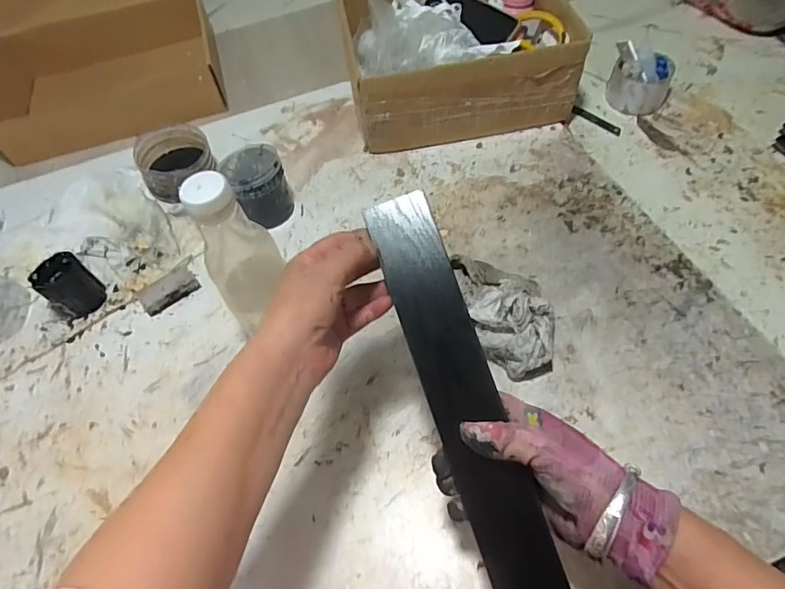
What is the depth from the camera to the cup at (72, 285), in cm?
60.5
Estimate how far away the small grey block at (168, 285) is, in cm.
61.5
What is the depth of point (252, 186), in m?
0.61
